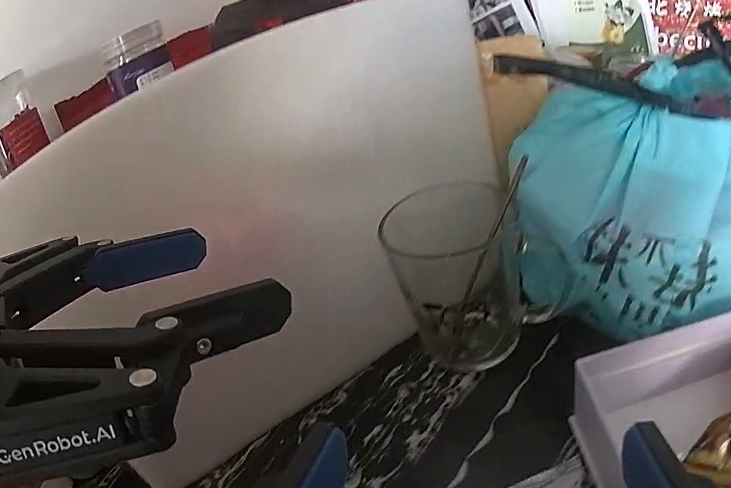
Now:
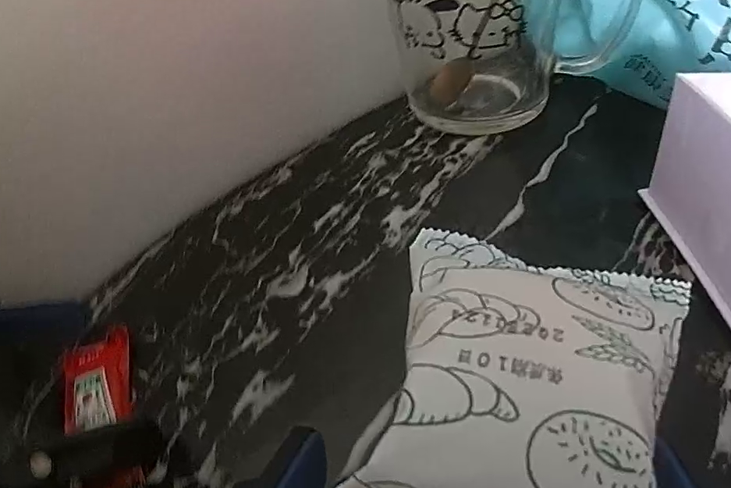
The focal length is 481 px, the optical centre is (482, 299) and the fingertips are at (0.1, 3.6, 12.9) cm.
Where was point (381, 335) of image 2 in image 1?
out of view
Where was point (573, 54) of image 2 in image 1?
[537, 305]
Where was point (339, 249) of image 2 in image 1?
[380, 459]
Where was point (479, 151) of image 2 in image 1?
[469, 385]
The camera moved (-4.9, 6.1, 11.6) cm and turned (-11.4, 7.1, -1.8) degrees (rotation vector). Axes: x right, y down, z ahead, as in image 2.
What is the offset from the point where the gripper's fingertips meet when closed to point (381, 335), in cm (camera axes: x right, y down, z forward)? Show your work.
In image 1: out of view, so can't triangulate
Depth ~ 15.6 cm
Right of the camera = (x - centre x) * depth / focal length = (381 - 482) * 15.6 / 481 = -3.3 cm
Down from the camera = (y - centre y) * depth / focal length = (335 - 299) * 15.6 / 481 = 1.2 cm
From the fingertips = (right, down, depth) - fingertips = (-3.3, 1.2, 15.6) - (0.1, 3.6, 12.9) = (-3.4, -2.4, 2.7) cm
Between the fingers? no
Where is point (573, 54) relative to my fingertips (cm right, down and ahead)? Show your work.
In image 1: (537, 305)
Lens distortion: too large to triangulate
Depth ~ 22.6 cm
Right of the camera ~ 4.8 cm
Down from the camera ~ -12.9 cm
From the fingertips = (right, down, depth) - fingertips = (4.8, -12.9, 22.6) - (0.1, 3.6, 12.9) = (4.7, -16.5, 9.7) cm
Between the fingers? no
